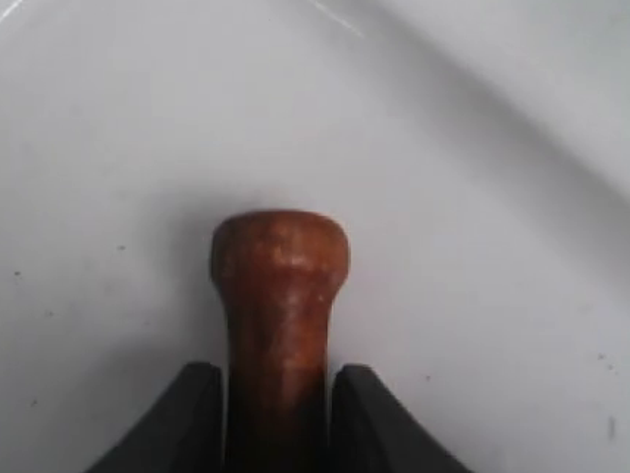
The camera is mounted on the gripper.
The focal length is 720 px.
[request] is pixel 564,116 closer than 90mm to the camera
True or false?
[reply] False.
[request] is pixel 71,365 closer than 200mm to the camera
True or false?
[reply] True.
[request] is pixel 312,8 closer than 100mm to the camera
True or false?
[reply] False.
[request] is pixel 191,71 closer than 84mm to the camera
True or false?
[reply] False.
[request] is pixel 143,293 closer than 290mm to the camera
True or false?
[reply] True.
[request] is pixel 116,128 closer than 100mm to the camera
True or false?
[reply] False.
